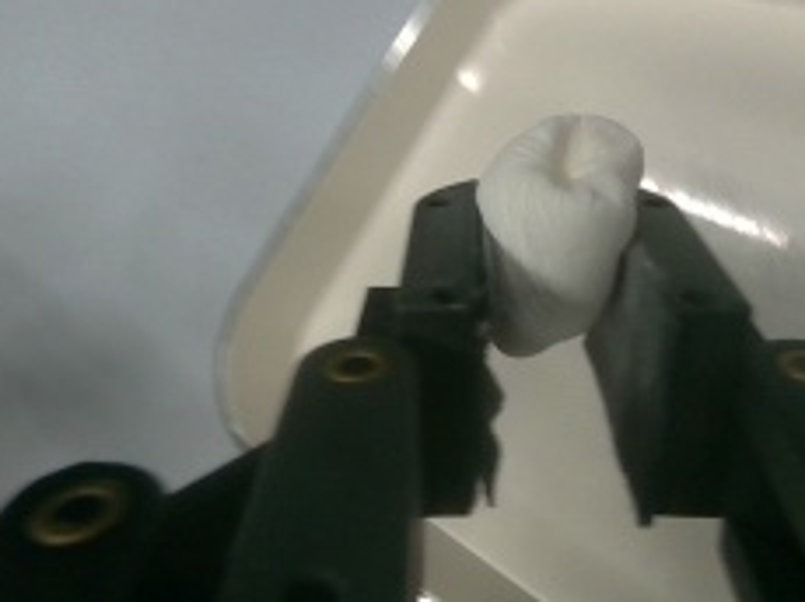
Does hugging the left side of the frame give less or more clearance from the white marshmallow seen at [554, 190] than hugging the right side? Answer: more
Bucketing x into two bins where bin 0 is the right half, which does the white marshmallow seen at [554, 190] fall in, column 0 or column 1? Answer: column 0
